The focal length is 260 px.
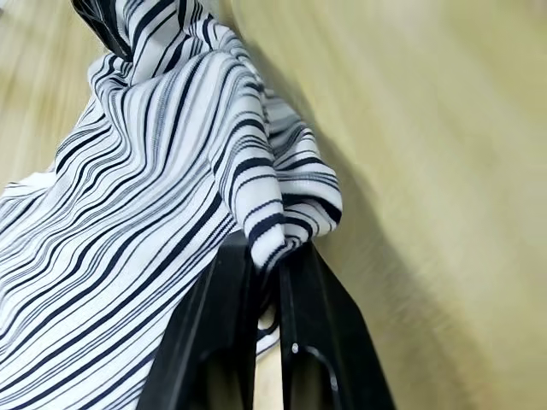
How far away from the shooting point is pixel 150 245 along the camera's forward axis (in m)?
0.136

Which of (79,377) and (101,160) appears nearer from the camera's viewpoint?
(79,377)

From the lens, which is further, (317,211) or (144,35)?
(144,35)

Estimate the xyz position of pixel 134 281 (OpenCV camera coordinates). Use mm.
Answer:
(-72, 32, 133)

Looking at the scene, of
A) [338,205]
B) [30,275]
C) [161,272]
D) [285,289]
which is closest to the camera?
[285,289]

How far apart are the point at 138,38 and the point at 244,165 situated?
0.144 metres

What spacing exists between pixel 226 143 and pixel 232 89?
3.4 centimetres

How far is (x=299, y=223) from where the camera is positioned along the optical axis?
0.263ft

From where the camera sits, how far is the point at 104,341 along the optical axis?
129mm

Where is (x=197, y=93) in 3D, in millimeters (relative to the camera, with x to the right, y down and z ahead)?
(-41, -66, 136)

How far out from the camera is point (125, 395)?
11.3cm

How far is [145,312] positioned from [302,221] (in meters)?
0.094

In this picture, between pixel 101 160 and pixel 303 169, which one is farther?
pixel 101 160

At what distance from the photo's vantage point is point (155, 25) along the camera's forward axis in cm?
16.5

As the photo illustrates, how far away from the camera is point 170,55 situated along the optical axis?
0.162 meters

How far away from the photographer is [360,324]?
62 mm

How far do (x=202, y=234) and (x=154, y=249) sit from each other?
0.102ft

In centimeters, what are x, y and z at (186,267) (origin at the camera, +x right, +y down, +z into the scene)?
(-4.2, 2.3, 12.2)

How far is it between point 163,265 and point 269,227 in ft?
0.265

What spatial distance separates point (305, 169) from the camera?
0.303 ft

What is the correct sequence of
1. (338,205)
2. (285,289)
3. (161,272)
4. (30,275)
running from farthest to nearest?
(30,275) → (161,272) → (338,205) → (285,289)

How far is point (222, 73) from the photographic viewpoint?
0.131 m

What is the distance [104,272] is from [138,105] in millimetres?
99
